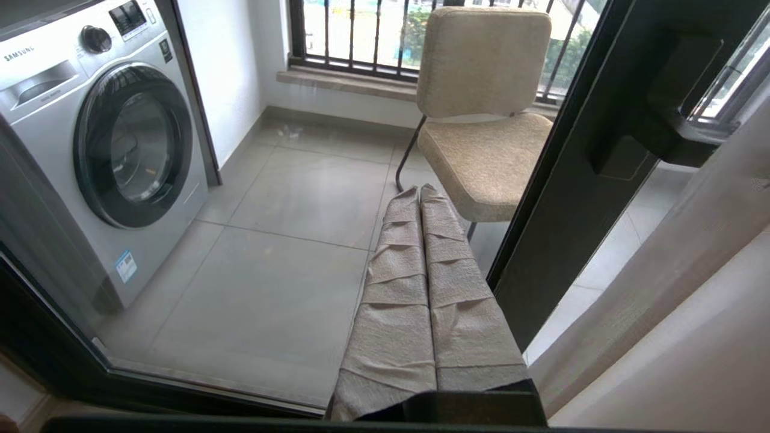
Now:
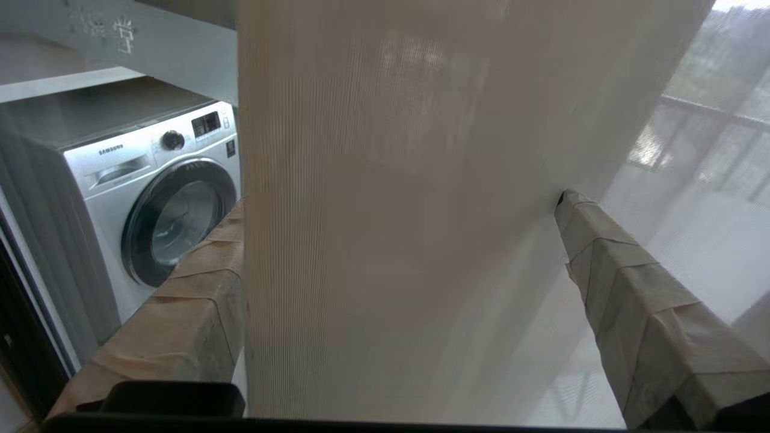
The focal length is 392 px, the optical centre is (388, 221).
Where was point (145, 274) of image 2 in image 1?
[120, 215]
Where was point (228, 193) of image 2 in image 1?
[179, 108]
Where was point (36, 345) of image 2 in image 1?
[24, 308]
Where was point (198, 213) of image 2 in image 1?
[151, 135]
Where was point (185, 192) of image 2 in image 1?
[130, 108]
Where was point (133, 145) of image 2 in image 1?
[46, 48]
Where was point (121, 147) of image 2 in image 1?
[32, 49]
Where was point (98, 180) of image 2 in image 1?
[18, 98]
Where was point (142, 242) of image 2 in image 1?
[102, 177]
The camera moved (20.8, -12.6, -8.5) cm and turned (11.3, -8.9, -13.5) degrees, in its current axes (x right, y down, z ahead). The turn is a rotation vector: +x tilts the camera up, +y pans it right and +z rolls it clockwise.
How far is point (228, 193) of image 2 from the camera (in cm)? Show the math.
Same point in image 1: (179, 108)
Lens distortion: small
With the camera's turn undone = (179, 108) rotated by (-11.3, 8.9, 13.5) degrees = (278, 158)
Parallax in x = 278 - 228 = 50 px
Pixels from centre = 278 - 388 = -110 px
Depth = (focal length · move right - pixels from centre · move ahead) / parallax = (392 · 20.8 - (-110) · (-8.5)) / 50 = (8153.6 - 935) / 50 = 7218.6 / 50 = 144.4 cm
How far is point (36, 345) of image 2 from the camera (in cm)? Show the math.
Same point in image 1: (24, 308)
Lens distortion: small
With the camera's turn undone = (24, 308) rotated by (-11.3, 8.9, 13.5) degrees = (95, 301)
Parallax in x = 95 - 36 = 59 px
Pixels from centre = 95 - 388 = -293 px
Depth = (focal length · move right - pixels from centre · move ahead) / parallax = (392 · 20.8 - (-293) · (-8.5)) / 59 = (8153.6 - 2490.5) / 59 = 5663.1 / 59 = 96.0 cm
